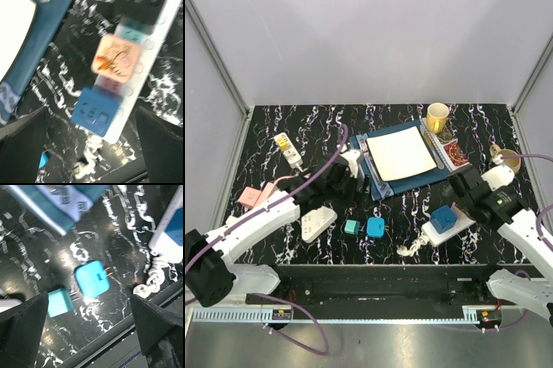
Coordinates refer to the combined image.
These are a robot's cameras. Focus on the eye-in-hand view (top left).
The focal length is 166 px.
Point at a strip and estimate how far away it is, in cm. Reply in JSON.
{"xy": [148, 58], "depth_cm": 27.0}
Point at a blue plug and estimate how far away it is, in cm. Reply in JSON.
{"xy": [95, 111], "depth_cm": 24.1}
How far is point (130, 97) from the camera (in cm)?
28.8
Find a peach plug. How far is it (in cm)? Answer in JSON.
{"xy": [115, 59], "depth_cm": 22.5}
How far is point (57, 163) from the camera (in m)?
0.377
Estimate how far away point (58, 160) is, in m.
0.375
